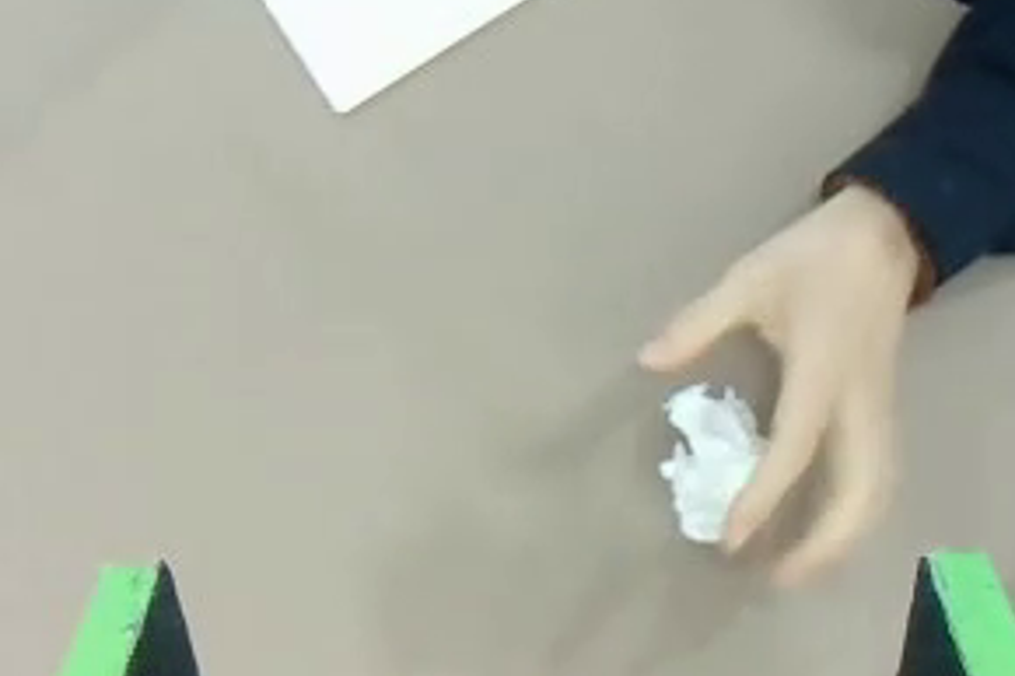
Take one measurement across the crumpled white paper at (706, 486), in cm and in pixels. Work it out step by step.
Physical size: about 6.7 cm
Opposite edges: (701, 542), (717, 388)
Apparent size = sqrt((717 - 701)^2 + (542 - 388)^2) = 155 px
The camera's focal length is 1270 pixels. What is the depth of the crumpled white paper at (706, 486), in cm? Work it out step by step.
Distance from the camera = focal length * physical size / apparent size = 1270 * 6.7 / 155 = 54.9 cm
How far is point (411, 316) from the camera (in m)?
0.565
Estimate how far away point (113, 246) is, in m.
0.563
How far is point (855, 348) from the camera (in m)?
0.493
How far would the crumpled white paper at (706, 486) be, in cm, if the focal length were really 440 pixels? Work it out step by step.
Distance from the camera = focal length * physical size / apparent size = 440 * 6.7 / 155 = 19.0 cm
